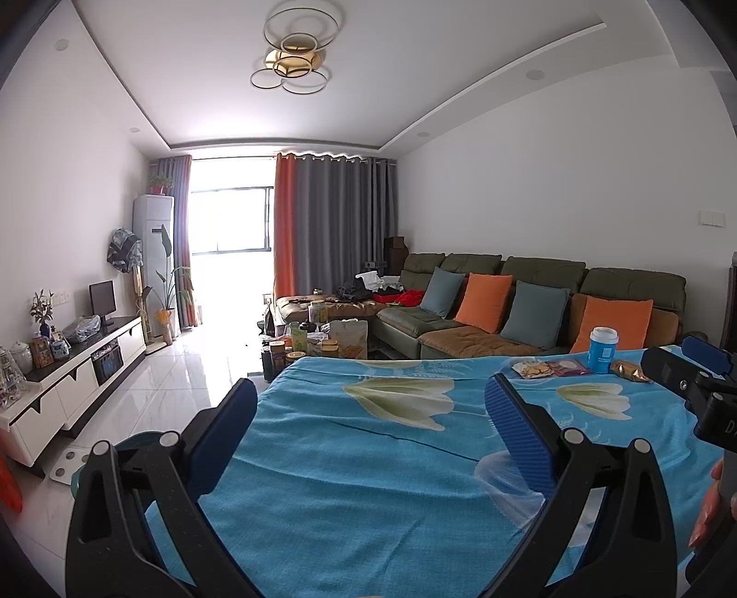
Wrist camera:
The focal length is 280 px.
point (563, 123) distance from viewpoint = 1.4 meters.
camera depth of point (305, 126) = 2.7 meters.
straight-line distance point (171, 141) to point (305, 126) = 1.7 meters.
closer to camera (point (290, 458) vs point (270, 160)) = Point (290, 458).
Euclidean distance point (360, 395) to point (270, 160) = 3.9 meters.
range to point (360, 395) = 0.4 meters.
